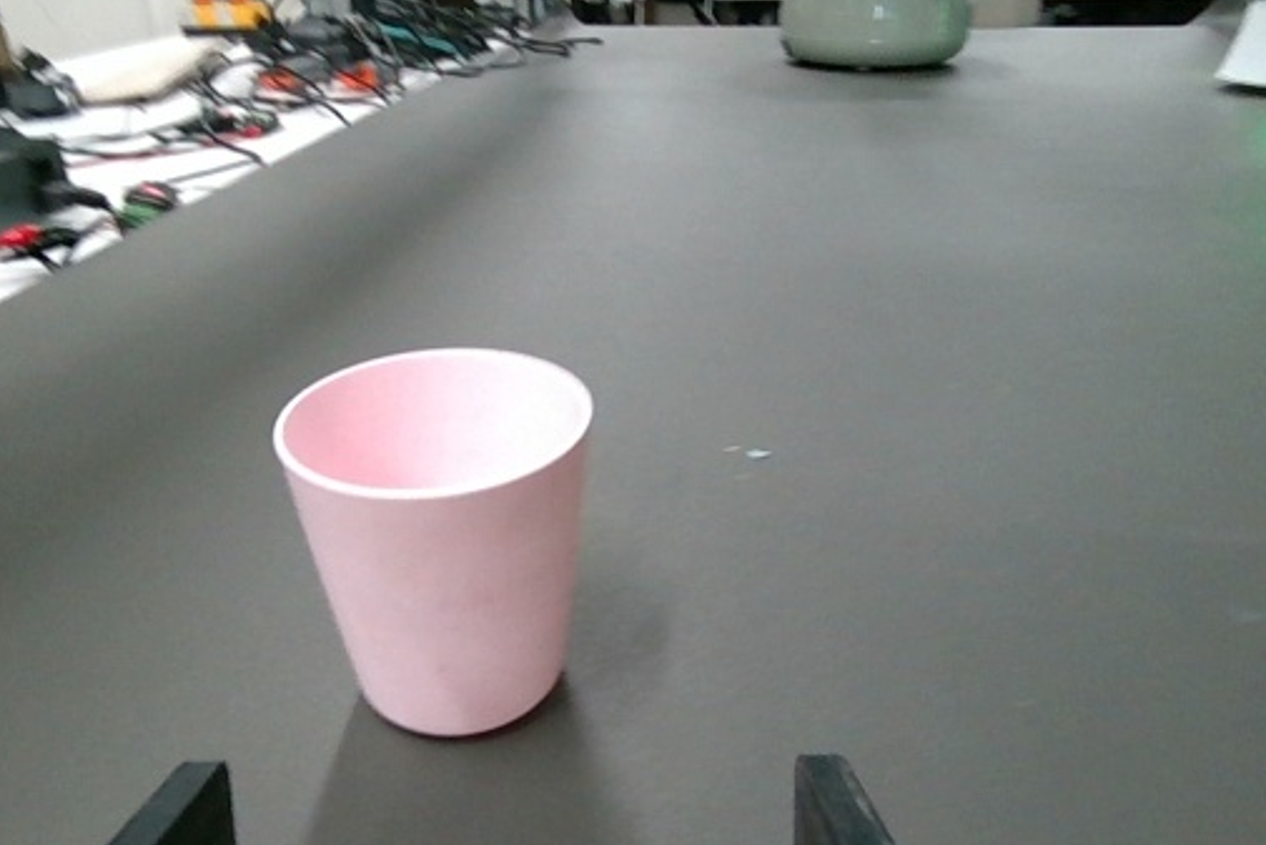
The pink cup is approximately 0.063 m in width.
